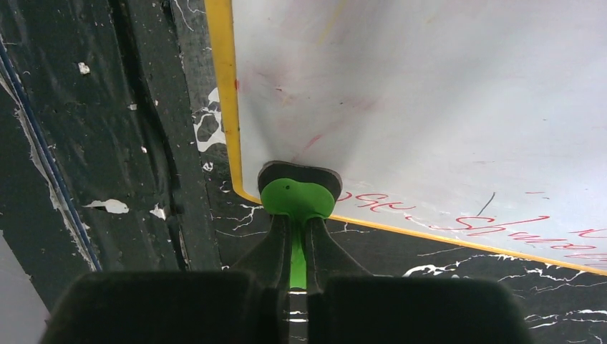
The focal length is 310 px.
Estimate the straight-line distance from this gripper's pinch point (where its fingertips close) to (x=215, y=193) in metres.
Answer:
0.072

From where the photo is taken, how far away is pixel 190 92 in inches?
6.71

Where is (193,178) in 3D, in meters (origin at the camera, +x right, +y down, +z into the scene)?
(-0.071, 0.002, 0.199)

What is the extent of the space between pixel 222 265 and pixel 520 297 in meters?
0.235

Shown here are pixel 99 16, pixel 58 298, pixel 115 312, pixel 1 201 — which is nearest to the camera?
pixel 115 312

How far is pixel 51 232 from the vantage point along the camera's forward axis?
0.216m

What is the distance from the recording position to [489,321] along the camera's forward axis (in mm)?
31

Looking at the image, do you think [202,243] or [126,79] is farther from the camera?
[202,243]

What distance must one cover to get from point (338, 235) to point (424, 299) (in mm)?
186

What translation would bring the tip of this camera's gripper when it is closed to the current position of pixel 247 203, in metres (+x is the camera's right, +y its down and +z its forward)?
(-0.029, 0.001, 0.054)

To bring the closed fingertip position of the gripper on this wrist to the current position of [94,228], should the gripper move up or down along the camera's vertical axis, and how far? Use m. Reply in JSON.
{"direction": "down", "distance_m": 0.020}

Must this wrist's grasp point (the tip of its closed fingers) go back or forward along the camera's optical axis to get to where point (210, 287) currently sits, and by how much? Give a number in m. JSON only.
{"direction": "back", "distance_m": 0.116}

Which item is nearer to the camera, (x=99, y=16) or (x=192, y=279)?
(x=192, y=279)

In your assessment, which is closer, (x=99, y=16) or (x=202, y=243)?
(x=99, y=16)

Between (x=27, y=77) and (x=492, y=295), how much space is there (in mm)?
228

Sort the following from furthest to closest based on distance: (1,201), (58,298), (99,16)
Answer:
(58,298), (1,201), (99,16)

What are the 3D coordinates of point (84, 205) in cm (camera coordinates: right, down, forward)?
(-14.9, 2.0, 20.9)

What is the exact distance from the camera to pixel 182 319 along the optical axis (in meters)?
0.032

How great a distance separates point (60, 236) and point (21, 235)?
2.7 centimetres

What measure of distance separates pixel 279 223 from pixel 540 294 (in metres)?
0.243

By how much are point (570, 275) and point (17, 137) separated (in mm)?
385

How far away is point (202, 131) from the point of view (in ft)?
0.594

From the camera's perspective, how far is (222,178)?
0.195 metres

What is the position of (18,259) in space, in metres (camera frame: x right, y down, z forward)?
(-0.213, 0.063, 0.229)

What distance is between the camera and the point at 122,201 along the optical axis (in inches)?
8.20

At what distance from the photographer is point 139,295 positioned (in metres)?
0.033

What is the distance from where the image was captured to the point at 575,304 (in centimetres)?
24.6
